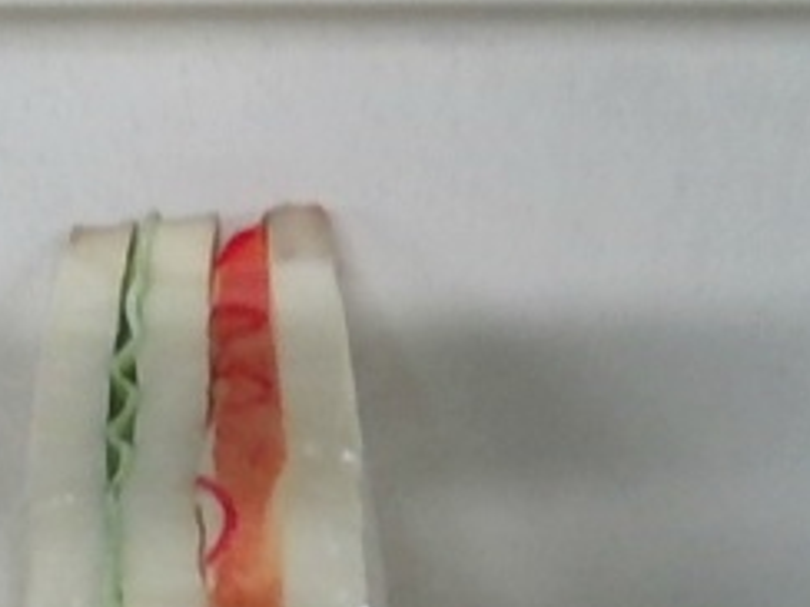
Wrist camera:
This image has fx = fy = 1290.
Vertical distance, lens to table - 235 mm.
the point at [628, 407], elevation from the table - 0 mm.
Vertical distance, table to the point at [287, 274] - 16 mm.
